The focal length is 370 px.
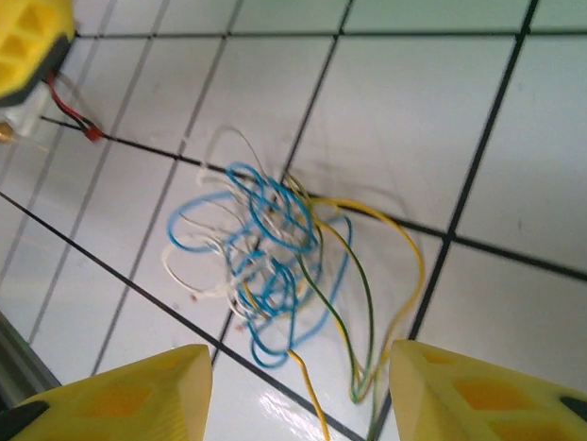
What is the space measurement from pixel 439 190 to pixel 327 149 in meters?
0.067

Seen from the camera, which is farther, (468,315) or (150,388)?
(468,315)

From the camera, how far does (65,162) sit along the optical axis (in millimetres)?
369

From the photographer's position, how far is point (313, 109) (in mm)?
224

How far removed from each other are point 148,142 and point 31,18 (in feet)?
0.629

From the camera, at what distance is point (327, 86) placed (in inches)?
8.76

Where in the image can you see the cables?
(272, 259)

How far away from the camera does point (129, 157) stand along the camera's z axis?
1.025 feet

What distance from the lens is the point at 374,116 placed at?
201 millimetres

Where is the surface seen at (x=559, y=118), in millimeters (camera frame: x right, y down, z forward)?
(111, -43, 156)

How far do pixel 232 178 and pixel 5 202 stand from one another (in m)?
0.344

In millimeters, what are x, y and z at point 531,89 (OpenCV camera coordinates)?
(105, -58, 164)

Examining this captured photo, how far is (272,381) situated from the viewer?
19.5 centimetres

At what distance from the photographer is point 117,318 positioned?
271 mm

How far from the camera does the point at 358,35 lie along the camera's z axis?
0.720 feet

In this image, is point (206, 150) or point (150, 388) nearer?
point (150, 388)

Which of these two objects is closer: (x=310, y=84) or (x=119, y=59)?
(x=310, y=84)

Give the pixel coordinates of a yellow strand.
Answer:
(422, 270)

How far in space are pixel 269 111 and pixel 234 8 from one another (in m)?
0.107
